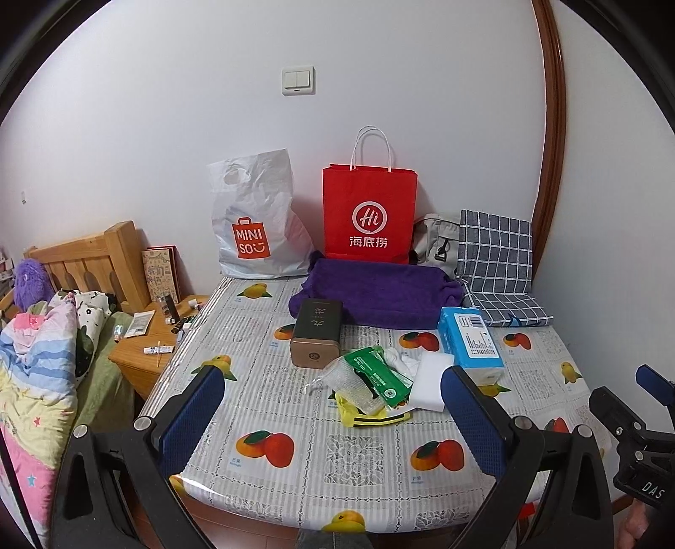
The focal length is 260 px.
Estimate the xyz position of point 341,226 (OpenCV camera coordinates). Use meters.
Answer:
(0.021, -0.166, 0.631)

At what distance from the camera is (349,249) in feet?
2.179

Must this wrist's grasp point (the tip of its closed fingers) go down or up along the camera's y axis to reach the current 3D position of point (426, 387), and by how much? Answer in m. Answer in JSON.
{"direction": "down", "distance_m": 0.088}

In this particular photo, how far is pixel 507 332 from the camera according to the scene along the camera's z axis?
498 millimetres

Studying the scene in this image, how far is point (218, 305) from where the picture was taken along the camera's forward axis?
56.8 cm

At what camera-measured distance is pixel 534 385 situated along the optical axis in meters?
0.369

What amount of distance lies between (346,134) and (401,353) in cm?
55.9

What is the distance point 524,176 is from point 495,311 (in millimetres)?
486

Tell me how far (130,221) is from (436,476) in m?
1.113

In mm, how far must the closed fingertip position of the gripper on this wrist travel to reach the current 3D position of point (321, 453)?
254

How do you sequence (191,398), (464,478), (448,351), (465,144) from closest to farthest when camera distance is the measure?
1. (191,398)
2. (464,478)
3. (448,351)
4. (465,144)

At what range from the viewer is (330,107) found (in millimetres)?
559

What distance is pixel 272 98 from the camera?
54.5 centimetres

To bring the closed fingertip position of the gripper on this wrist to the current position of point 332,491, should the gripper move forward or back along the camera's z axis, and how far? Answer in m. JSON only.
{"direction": "forward", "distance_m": 0.128}

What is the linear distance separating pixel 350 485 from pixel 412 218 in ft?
1.883

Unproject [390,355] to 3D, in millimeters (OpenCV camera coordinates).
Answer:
(93, 100, 408)

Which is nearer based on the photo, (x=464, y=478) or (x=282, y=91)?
(x=464, y=478)

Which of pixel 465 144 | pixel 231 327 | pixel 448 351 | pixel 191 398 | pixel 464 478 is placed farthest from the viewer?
pixel 465 144

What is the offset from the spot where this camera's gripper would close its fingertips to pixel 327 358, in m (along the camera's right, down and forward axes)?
(-0.009, 0.071, 0.285)

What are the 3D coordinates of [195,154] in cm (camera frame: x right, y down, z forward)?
(-42.0, -42.5, 63.0)

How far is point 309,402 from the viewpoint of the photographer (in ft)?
1.225

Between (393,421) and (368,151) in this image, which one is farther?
(368,151)

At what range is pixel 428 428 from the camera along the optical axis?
33.2cm

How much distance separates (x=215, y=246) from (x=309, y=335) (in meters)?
0.573

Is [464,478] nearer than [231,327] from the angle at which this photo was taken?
Yes

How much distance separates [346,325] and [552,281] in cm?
70.8

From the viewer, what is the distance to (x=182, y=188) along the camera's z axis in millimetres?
688
